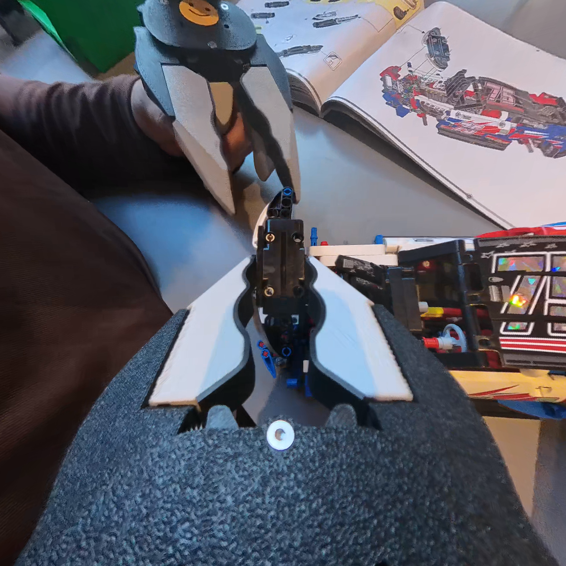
**Camera distance of the surface at x=166, y=307, in centimetres?**
23.8 cm

**depth from camera for the surface at x=548, y=476
Answer in centimetres.**
15.5 cm

**What is the distance between the camera and the surface at x=504, y=372, in centimetres?**
13.6 cm

